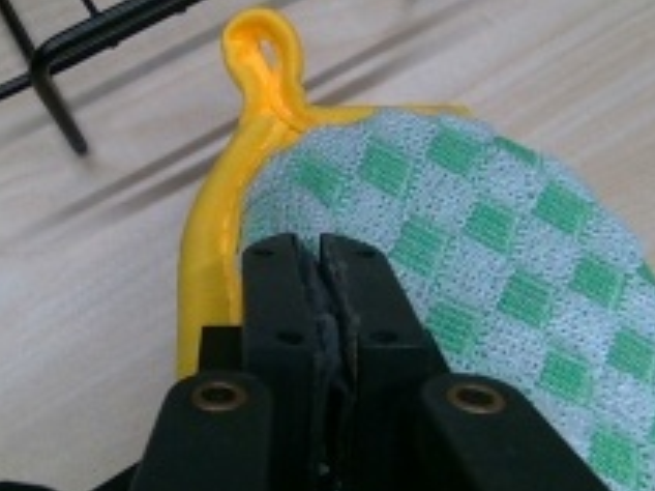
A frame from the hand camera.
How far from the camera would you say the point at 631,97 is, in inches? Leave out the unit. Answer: 7.7
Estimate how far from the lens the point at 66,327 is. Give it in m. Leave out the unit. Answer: 0.161
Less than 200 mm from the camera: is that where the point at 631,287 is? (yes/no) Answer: yes
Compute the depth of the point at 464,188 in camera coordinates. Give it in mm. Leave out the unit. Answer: 147
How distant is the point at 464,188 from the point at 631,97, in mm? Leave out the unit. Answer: 78
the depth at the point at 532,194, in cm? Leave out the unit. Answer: 15.1
